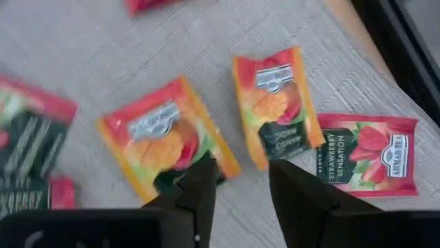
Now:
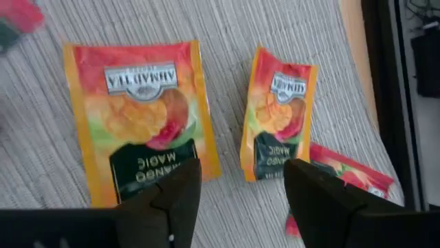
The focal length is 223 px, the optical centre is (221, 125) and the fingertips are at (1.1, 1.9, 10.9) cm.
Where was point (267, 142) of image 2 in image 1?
[272, 131]
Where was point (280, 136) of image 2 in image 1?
[283, 120]
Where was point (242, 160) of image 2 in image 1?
[252, 154]
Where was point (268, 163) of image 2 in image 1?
[278, 148]
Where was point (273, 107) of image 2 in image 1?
[266, 99]
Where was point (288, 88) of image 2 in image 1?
[276, 77]
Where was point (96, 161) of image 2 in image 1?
[145, 190]
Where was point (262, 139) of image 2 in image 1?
[267, 129]
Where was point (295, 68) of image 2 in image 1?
[276, 58]
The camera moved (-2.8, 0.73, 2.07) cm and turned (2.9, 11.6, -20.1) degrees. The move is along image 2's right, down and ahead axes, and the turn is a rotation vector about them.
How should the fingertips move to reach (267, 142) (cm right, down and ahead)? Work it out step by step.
Same point in image 1: (272, 131)
Lens distortion: small
With the camera's turn undone = (272, 131) rotated by (-2.9, -11.6, 20.1) degrees = (220, 151)
Disparity in x = 220 - 267 = -47 px
Pixels from centre = 220 - 221 = -1 px
Depth = (focal length · move right - pixels from centre · move ahead) / disparity = (223 · (-2.8) - (-1) · 2.07) / (-47) = (-624.4 - (-2.07)) / (-47) = -622.33 / (-47) = 13.2 cm
Right of the camera = (x - centre x) · depth / focal length = (267 - 221) · 13.2 / 223 = 2.7 cm
Down from the camera = (y - centre y) · depth / focal length = (142 - 125) · 13.2 / 223 = 1.0 cm
Offset = (right, down, depth) - fingertips = (2.7, 1.0, 13.2) - (1.1, 1.9, 10.9) = (1.6, -0.9, 2.3) cm
Would closing now pinch that exact spot? no
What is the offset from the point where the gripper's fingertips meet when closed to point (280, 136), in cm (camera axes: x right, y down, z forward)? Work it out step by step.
Same point in image 1: (283, 120)
Lens distortion: small
With the camera's turn undone = (283, 120) rotated by (-2.9, -11.6, 20.1) degrees = (233, 144)
Disparity in x = 233 - 280 = -47 px
Pixels from centre = 233 - 221 = 12 px
Depth = (focal length · move right - pixels from centre · move ahead) / disparity = (223 · (-2.8) - 12 · 2.07) / (-47) = (-624.4 - 24.84) / (-47) = -649.24 / (-47) = 13.8 cm
Right of the camera = (x - centre x) · depth / focal length = (280 - 221) · 13.8 / 223 = 3.7 cm
Down from the camera = (y - centre y) · depth / focal length = (136 - 125) · 13.8 / 223 = 0.7 cm
Offset = (right, down, depth) - fingertips = (3.7, 0.7, 13.8) - (1.1, 1.9, 10.9) = (2.6, -1.2, 2.9) cm
Would closing now pinch that exact spot? no
